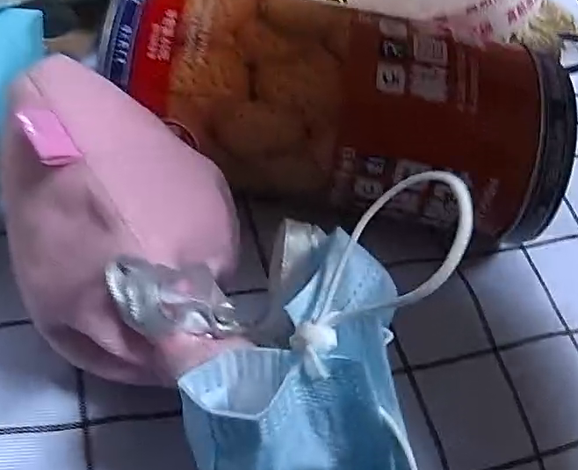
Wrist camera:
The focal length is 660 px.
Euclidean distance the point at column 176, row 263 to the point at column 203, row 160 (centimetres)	3.7
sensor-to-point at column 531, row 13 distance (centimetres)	24.5
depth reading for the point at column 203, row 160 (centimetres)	17.8
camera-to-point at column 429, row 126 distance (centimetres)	19.3
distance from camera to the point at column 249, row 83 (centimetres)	19.2
